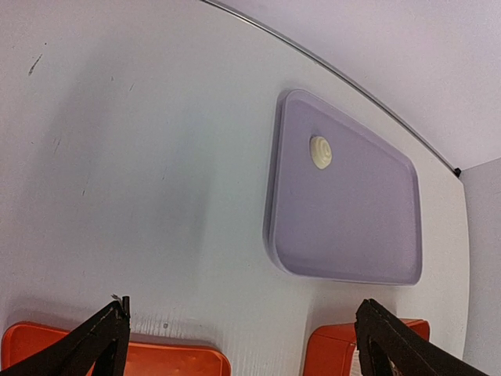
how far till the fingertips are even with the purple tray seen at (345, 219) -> ~198 mm
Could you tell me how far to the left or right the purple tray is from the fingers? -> 124 mm right
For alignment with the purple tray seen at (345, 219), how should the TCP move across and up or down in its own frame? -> 124 mm right, then 83 mm down
